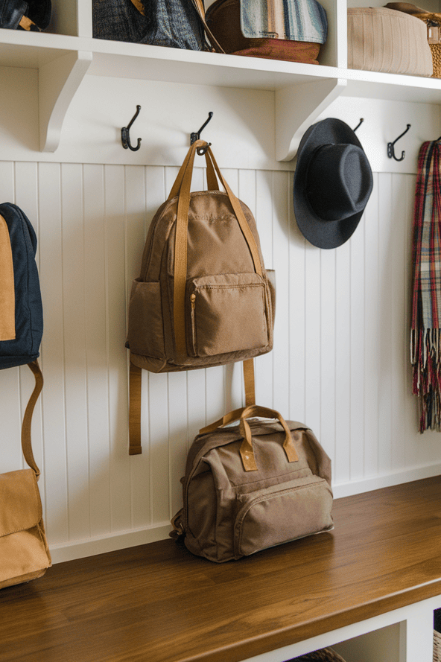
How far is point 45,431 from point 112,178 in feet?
2.08

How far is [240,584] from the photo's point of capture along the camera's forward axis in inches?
65.4

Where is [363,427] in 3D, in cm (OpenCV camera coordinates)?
(44, 30, 225)

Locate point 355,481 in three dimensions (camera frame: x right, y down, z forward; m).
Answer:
(0.41, 0.46, 2.25)

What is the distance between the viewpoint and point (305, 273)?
6.82 ft

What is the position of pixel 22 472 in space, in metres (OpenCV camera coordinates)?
(-0.44, 0.32, 1.64)

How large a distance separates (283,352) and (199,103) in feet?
2.39

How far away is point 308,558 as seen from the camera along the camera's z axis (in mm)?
1805

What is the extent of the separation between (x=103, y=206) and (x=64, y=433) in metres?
0.56

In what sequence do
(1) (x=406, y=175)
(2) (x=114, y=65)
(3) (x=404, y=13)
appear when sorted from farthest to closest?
(1) (x=406, y=175) → (3) (x=404, y=13) → (2) (x=114, y=65)

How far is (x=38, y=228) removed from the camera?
66.1 inches

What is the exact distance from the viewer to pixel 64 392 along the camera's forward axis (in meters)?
1.76

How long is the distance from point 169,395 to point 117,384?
0.15 meters

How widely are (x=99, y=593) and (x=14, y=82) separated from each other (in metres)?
1.16

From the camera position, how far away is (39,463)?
1747 mm

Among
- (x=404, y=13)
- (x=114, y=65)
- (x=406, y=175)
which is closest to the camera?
(x=114, y=65)

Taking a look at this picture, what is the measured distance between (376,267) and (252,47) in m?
0.82

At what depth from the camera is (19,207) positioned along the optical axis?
163 cm

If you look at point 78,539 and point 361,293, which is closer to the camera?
point 78,539

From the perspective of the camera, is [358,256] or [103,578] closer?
[103,578]

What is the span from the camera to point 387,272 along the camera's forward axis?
7.35ft

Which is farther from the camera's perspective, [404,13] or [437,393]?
[437,393]

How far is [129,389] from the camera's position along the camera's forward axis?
72.2 inches
